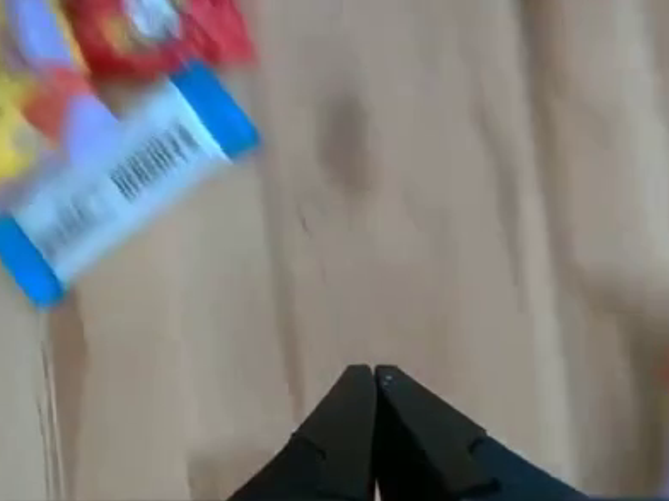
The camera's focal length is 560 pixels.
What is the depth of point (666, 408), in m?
0.186
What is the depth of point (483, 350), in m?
0.189
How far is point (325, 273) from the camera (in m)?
0.192
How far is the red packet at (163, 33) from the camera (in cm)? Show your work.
Actual span ~ 5.9 cm
Endpoints: (75, 33), (248, 33)
Span in the image = 248 - 75 = 173 px
Depth = focal length * actual span / span in the image = 560 * 5.9 / 173 = 19.1 cm
